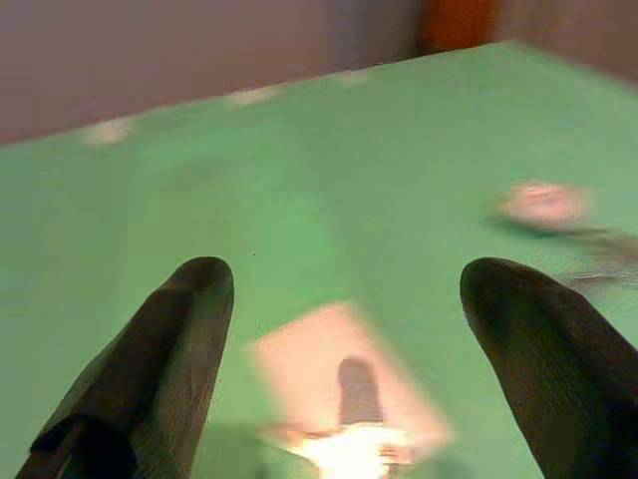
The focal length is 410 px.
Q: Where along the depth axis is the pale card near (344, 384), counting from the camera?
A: Its depth is about 0.207 meters.
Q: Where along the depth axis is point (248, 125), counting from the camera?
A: Its depth is about 0.391 meters.
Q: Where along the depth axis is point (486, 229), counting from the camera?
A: Its depth is about 0.272 meters.
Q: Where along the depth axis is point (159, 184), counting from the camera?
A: Its depth is about 0.333 meters.
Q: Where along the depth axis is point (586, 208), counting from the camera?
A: Its depth is about 0.279 meters.
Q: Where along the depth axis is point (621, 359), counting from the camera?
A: Its depth is about 0.061 meters.
